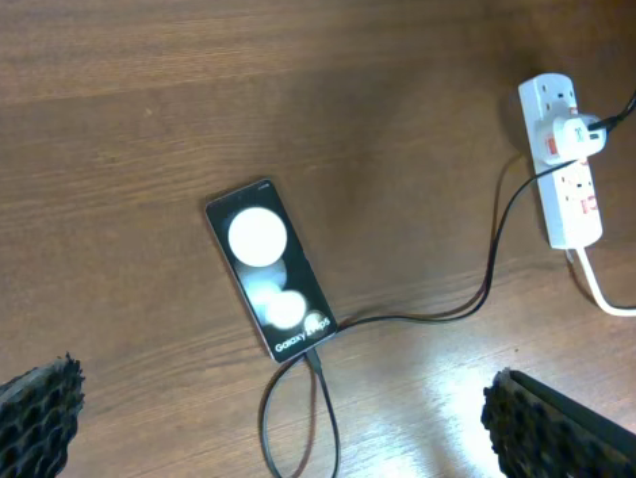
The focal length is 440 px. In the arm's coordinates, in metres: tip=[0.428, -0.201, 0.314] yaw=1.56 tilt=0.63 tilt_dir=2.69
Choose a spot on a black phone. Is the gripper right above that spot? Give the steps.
Black phone: at (248, 220)
Where the gripper would land: (187, 306)
Offset right in the image ≈ 0.052 m
Offset up in the image ≈ 0.082 m
Image right, in the arm's axes = (cos(yaw), sin(yaw)) = (cos(1.56), sin(1.56)) = (0.011, 1.000)
Image up, in the arm's axes = (-sin(yaw), cos(yaw)) = (-1.000, 0.011)
Move = offset right · image right + offset up · image up = 0.052 · (0.011, 1.000) + 0.082 · (-1.000, 0.011) = (-0.081, 0.053) m
Target = tip + move = (0.428, -0.201) + (-0.081, 0.053) = (0.347, -0.148) m
Length of the move = √((-0.081)² + 0.053²) = 0.097 m
Lined up (within 0.02 m)? 0.097 ≥ 0.02, so no
